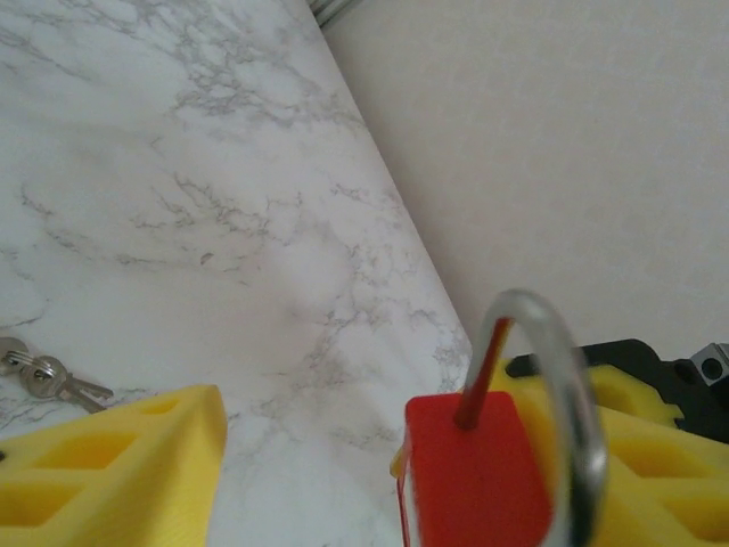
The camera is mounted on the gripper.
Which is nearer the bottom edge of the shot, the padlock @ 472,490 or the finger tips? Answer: the padlock @ 472,490
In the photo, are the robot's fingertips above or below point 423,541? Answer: above
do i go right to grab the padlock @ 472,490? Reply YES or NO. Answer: YES
